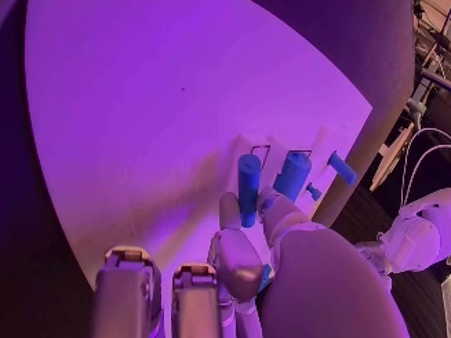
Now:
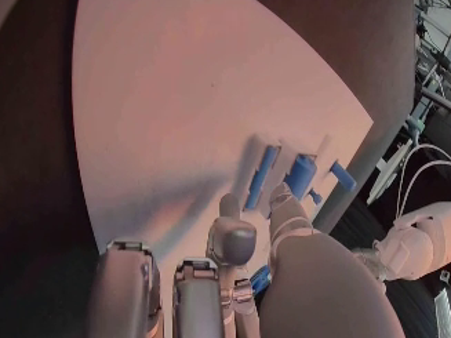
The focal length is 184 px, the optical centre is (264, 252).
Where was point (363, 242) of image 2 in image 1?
[368, 231]
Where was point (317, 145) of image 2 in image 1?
[312, 139]
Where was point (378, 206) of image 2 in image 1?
[382, 192]
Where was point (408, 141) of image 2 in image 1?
[410, 124]
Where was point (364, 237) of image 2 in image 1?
[369, 226]
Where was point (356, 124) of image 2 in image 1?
[353, 113]
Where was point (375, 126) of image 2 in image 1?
[375, 112]
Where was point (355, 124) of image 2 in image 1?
[352, 113]
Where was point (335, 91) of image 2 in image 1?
[329, 79]
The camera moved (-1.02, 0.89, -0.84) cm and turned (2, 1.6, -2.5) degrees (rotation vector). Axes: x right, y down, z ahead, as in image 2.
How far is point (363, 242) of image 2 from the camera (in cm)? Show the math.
Match in image 1: (368, 231)
Lens distortion: too large to triangulate
Estimated depth ≈ 180.8 cm
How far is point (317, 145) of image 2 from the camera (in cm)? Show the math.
Match in image 1: (312, 139)
Lens distortion: too large to triangulate
Estimated depth ≈ 19.6 cm
